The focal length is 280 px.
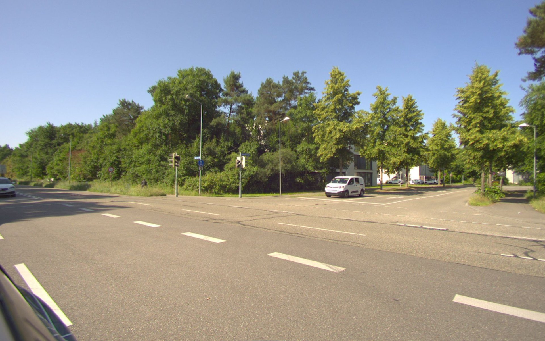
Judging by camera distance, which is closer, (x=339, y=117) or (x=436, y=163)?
(x=339, y=117)

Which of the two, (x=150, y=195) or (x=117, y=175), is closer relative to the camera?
(x=150, y=195)

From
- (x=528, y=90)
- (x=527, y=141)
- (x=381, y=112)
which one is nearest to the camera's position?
(x=527, y=141)

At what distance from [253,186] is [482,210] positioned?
62.9ft

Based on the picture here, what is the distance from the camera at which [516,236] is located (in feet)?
25.2

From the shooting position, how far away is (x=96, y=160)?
48.5 metres

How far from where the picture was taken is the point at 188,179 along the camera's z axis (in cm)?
2995

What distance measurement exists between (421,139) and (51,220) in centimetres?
4711

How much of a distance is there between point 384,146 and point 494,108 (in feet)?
45.4

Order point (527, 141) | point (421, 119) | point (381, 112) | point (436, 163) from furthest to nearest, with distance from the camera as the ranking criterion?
point (436, 163) > point (421, 119) > point (381, 112) > point (527, 141)

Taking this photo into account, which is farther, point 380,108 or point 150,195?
point 380,108

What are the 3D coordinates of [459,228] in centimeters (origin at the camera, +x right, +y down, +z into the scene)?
(588, 177, 870)

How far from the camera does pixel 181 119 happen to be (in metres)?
33.6

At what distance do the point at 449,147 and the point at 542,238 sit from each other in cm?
5300

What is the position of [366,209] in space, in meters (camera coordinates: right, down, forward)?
(5.33, 2.10, 15.35)

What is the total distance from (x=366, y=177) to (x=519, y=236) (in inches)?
1960

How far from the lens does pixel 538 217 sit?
514 inches

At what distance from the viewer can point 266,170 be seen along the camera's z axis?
2953 centimetres

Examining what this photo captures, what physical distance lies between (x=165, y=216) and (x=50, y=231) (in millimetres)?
3570

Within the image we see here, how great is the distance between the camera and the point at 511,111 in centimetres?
2982

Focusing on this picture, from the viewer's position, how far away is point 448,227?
30.0 feet

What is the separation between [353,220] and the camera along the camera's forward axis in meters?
10.6

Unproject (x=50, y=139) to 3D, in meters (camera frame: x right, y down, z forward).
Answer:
(-57.09, -7.76, 74.19)
